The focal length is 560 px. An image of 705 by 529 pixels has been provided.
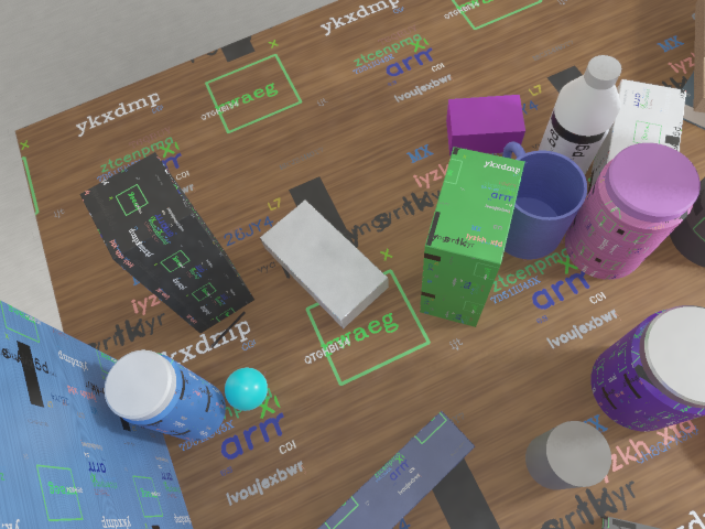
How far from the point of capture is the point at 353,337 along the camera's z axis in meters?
0.60

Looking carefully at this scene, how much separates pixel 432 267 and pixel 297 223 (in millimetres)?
200

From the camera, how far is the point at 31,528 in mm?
313

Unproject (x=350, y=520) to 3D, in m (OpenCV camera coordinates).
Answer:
(-0.001, 0.229, 0.500)

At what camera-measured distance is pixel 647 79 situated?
2.305ft

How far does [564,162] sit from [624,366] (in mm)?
211

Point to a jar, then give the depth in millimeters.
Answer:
(631, 209), 482 millimeters

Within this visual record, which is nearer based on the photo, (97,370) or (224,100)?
(97,370)

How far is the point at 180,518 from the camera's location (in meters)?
0.52

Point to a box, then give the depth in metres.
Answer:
(165, 244), 0.455 metres

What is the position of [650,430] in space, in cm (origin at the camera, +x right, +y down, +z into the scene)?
(28.1, 15.6, 52.7)

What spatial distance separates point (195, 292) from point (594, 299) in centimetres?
41.4

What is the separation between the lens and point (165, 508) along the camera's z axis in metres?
0.50

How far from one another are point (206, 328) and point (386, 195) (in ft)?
0.85

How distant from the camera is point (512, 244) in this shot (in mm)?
602

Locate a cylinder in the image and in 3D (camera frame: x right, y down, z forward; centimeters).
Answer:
(568, 456), at (17.7, 15.7, 45.7)

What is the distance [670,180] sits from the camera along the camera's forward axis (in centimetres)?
48.5

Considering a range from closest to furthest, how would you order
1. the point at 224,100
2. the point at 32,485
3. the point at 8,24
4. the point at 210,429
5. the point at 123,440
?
the point at 32,485
the point at 123,440
the point at 210,429
the point at 224,100
the point at 8,24

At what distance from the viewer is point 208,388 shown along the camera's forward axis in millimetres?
539

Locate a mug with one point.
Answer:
[543, 197]

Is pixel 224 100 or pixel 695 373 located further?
pixel 224 100
